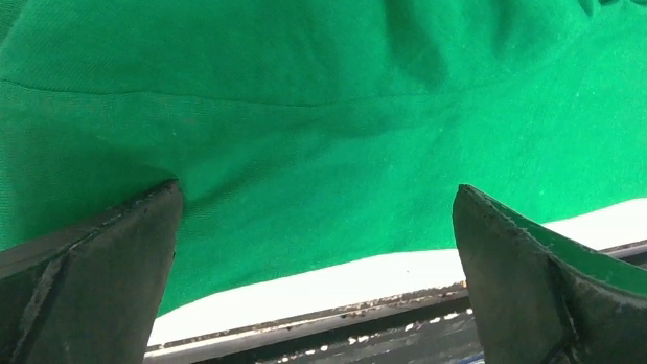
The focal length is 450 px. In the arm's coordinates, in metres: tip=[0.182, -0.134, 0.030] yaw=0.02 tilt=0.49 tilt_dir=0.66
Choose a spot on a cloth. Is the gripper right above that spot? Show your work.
Cloth: at (308, 50)
Going straight down, the gripper lands at: (300, 163)
Gap right in the image ≈ 0.004 m
Gap up in the image ≈ 0.042 m
Image right, in the arm's axes = (cos(yaw), sin(yaw)) = (cos(0.02), sin(0.02)) = (1.000, 0.020)
Image up, in the arm's axes = (-sin(yaw), cos(yaw)) = (-0.020, 1.000)
Move = gap right × image right + gap up × image up = 0.004 × (1.000, 0.020) + 0.042 × (-0.020, 1.000) = (0.003, 0.042) m
Target = tip + move = (0.182, -0.134) + (0.003, 0.042) = (0.185, -0.092) m
Distance to move = √(0.003² + 0.042²) = 0.042 m
Lined up (within 0.02 m)? 0.042 ≥ 0.02, so no
